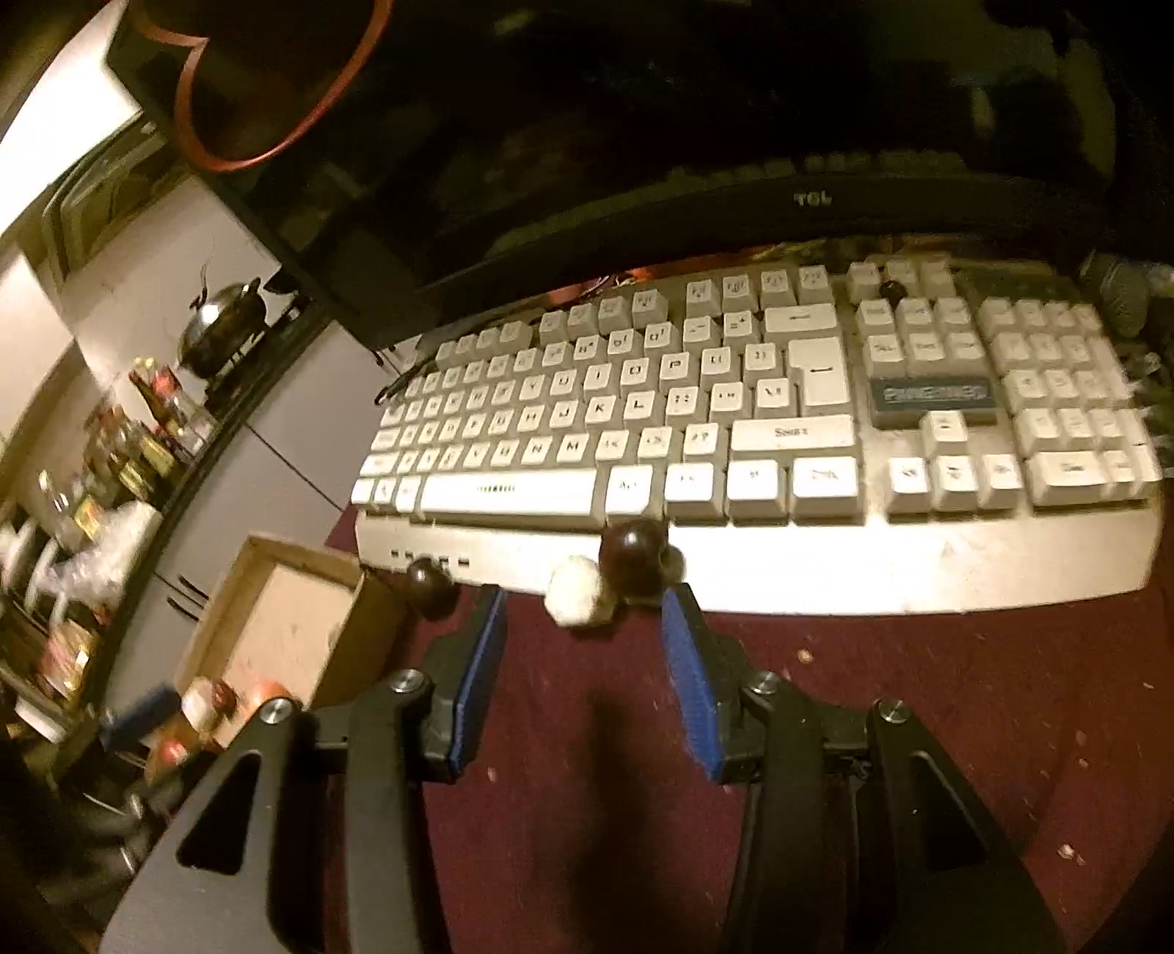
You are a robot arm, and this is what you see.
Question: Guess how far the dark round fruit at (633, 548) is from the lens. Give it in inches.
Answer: Around 6.0 inches.

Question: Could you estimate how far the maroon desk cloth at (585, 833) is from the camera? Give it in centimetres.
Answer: 11.7 centimetres or so.

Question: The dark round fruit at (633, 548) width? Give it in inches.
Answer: I'd put it at 0.9 inches.

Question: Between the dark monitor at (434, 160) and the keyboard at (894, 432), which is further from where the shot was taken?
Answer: The dark monitor, I'd say.

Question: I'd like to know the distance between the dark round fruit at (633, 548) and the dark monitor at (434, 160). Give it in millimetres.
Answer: Roughly 225 millimetres.

